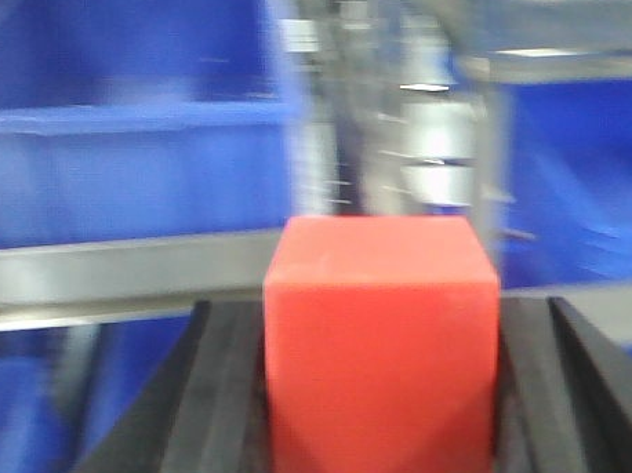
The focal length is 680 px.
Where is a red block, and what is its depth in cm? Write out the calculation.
Pixel: (381, 323)
Edges: (265, 353), (498, 353)
Size in pixels = 498 - 265 = 233 px
True size ≈ 3.4 cm
Distance from the camera = focal length · true size / size in pixels = 680 · 3.4 / 233 = 9.9 cm
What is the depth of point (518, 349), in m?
0.098
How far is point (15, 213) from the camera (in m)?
0.679
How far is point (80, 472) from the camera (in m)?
0.074
